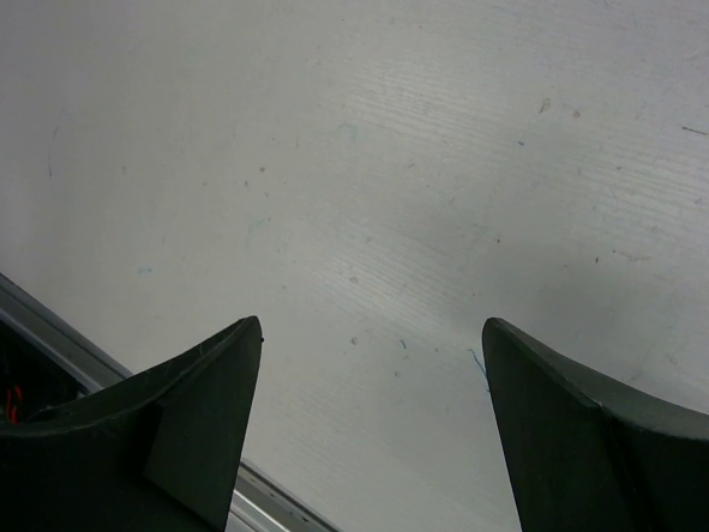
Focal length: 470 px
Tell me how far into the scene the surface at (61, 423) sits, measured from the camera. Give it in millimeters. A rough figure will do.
70

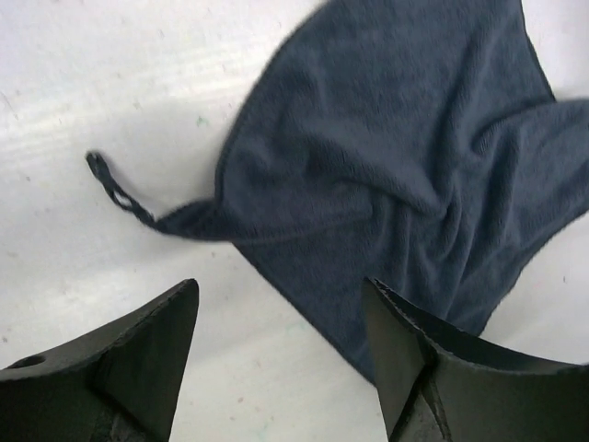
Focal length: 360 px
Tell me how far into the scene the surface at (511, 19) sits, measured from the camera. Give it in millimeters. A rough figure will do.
238

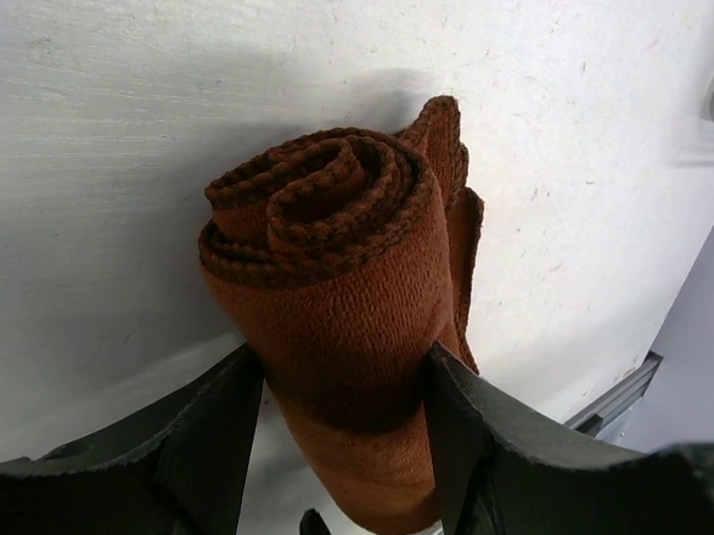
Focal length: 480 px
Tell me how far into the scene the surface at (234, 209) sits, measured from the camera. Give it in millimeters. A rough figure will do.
113

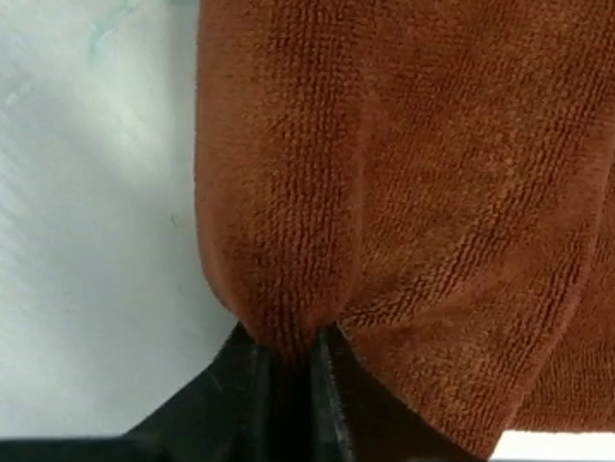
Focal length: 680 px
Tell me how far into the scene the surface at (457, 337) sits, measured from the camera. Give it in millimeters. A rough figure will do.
148

